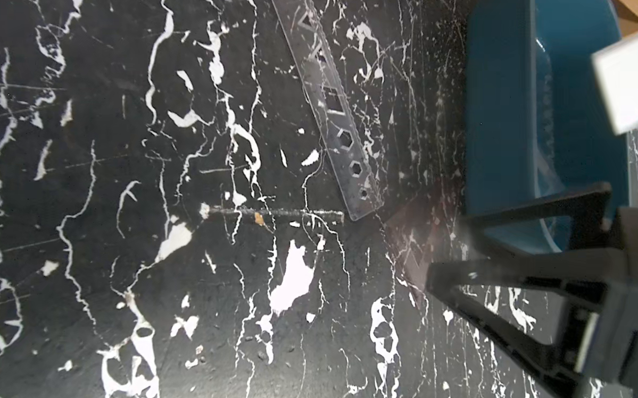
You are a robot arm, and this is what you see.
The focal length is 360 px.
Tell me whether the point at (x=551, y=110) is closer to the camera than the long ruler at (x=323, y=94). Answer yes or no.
No.

